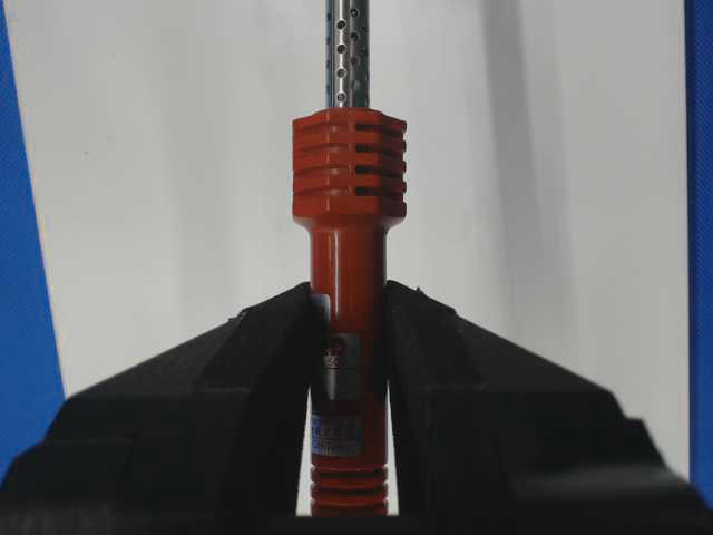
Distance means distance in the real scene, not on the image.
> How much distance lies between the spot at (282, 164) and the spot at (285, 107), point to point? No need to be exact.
2 centimeters.
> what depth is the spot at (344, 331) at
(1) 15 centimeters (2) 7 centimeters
1
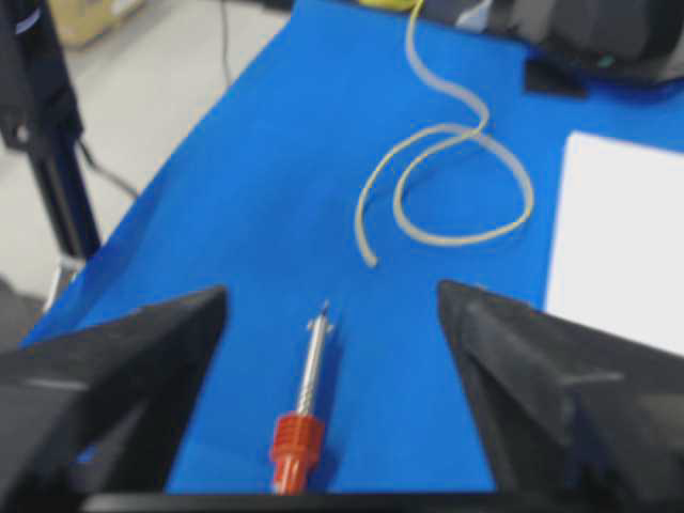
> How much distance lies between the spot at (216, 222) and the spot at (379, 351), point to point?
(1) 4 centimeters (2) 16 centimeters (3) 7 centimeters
2
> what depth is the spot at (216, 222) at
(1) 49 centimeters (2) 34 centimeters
1
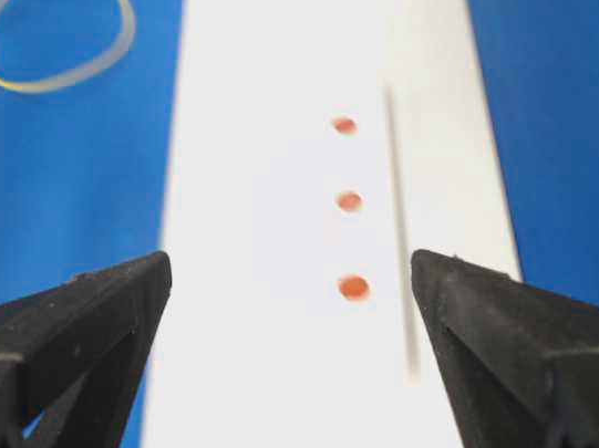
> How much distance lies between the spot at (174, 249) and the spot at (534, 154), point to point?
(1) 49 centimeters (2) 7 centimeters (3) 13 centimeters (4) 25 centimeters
4
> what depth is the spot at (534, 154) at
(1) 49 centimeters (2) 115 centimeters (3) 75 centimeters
1
